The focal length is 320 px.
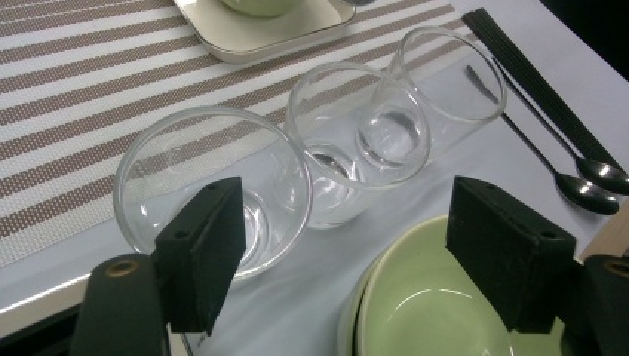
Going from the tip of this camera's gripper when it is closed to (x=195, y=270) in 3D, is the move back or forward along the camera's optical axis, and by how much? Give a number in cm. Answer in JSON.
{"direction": "back", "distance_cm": 4.7}

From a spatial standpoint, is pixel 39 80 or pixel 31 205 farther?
pixel 39 80

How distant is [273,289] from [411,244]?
0.294 feet

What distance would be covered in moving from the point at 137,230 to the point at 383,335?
0.450ft

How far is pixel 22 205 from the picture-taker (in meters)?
0.177

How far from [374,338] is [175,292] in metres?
0.134

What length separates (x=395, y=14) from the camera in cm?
34.0

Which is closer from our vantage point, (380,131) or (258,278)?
(258,278)

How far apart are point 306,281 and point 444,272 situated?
0.082 m

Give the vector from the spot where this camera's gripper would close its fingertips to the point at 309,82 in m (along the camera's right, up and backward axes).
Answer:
(-0.013, 0.056, -0.048)

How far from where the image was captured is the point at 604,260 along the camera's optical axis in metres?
0.066

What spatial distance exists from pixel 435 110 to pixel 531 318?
0.124 m

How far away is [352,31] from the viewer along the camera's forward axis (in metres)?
0.310

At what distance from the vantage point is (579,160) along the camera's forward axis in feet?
1.041

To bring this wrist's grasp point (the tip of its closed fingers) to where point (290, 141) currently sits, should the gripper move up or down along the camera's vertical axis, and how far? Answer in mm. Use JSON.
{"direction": "up", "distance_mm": 24}

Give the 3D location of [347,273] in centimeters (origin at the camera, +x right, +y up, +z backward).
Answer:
(2.1, -6.2, -21.0)

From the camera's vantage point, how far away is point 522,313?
73 mm

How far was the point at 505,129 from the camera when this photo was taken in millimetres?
311

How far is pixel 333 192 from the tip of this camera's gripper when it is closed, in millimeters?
80

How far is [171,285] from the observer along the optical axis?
0.067 meters

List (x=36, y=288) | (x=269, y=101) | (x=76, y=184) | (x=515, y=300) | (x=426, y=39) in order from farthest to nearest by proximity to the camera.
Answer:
(x=269, y=101)
(x=426, y=39)
(x=76, y=184)
(x=36, y=288)
(x=515, y=300)

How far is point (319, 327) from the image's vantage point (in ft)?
0.630

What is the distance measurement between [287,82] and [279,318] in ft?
0.581

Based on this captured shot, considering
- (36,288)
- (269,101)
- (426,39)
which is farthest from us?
(269,101)

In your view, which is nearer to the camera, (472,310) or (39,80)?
(472,310)

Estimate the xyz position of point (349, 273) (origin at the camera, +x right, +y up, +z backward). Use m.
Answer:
(0.022, -0.062, -0.211)

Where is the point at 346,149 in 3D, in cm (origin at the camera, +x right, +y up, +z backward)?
(2.4, 2.3, -24.9)
